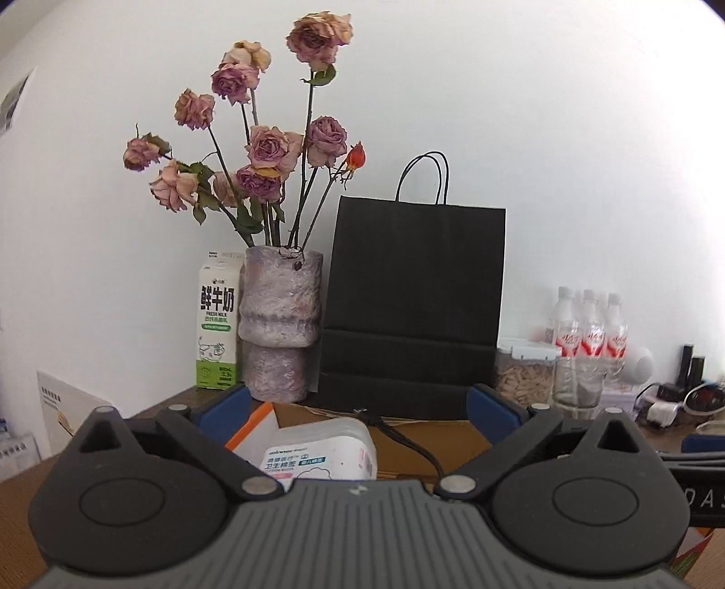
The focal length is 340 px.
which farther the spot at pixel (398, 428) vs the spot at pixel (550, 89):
spot at pixel (550, 89)
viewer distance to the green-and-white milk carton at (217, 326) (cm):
52
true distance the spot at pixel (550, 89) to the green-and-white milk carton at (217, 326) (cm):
81
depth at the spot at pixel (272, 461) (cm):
17
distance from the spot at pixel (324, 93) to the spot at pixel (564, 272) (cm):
58
